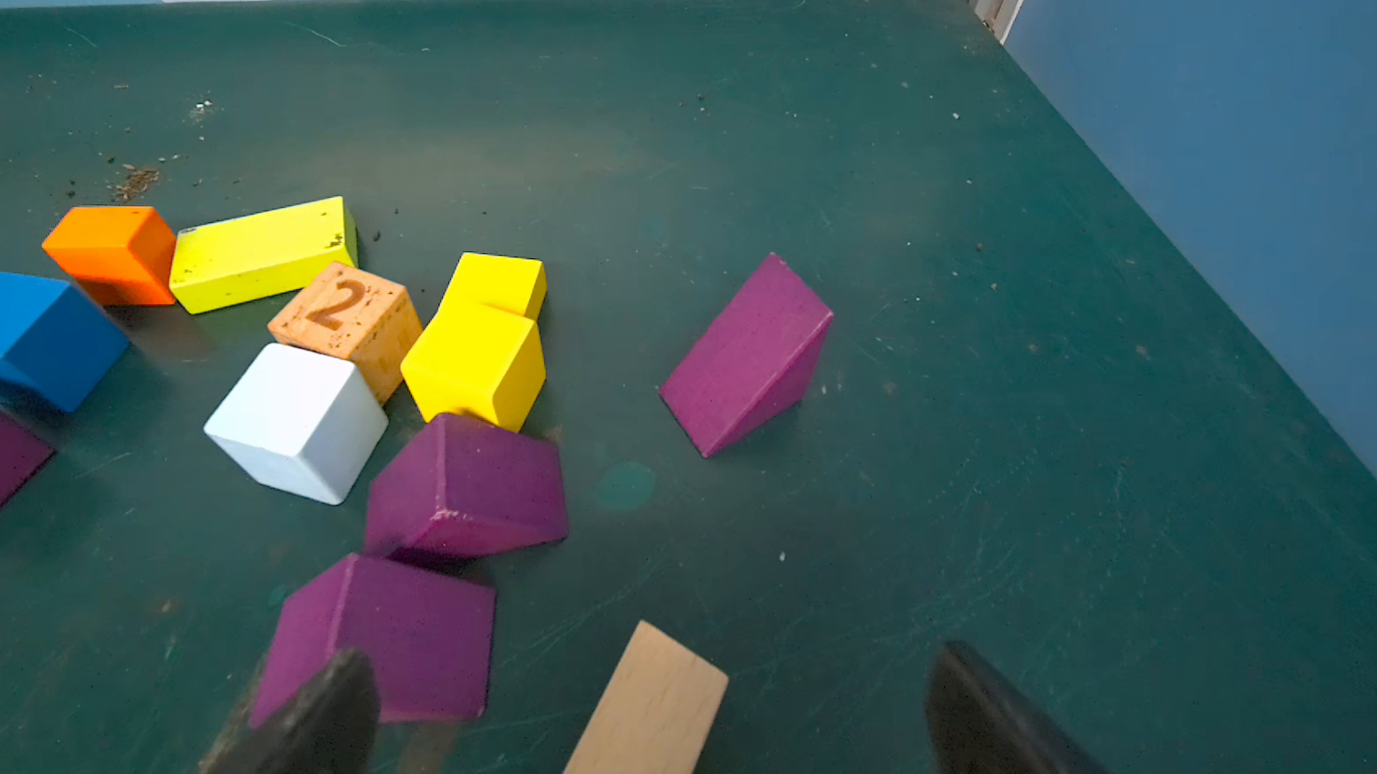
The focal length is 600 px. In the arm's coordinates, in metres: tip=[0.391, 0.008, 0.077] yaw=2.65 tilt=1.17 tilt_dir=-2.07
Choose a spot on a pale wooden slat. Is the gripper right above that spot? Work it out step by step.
Pale wooden slat: pixel (614, 767)
Spot straight below the gripper: (635, 751)
Offset right in the picture ≈ -0.004 m
Offset up in the picture ≈ -0.002 m
Picture right, in the arm's axes = (cos(yaw), sin(yaw)) = (cos(2.65), sin(2.65)) = (-0.882, 0.472)
Picture up, in the arm's axes = (-sin(yaw), cos(yaw)) = (-0.472, -0.882)
Move = offset right × picture right + offset up × picture up = -0.004 × (-0.882, 0.472) + (-0.002) × (-0.472, -0.882) = (0.004, 0.000) m
Goal = tip + move = (0.391, 0.008) + (0.004, 0.000) = (0.395, 0.008) m
Length of the move = √(0.004² + 0.000²) = 0.004 m
Lined up (within 0.02 m)? 0.004 < 0.02, so yes
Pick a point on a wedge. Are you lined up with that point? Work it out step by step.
Wedge: pixel (744, 356)
Spot straight below the gripper: (635, 751)
Offset right in the picture ≈ 0.033 m
Offset up in the picture ≈ 0.097 m
Picture right, in the arm's axes = (cos(yaw), sin(yaw)) = (cos(2.65), sin(2.65)) = (-0.882, 0.472)
Picture up, in the arm's axes = (-sin(yaw), cos(yaw)) = (-0.472, -0.882)
Move = offset right × picture right + offset up × picture up = 0.033 × (-0.882, 0.472) + 0.097 × (-0.472, -0.882) = (-0.075, -0.070) m
Goal = tip + move = (0.391, 0.008) + (-0.075, -0.070) = (0.316, -0.062) m
Length of the move = √((-0.075)² + (-0.070)²) = 0.103 m
Lined up (within 0.02 m)? 0.103 ≥ 0.02, so no
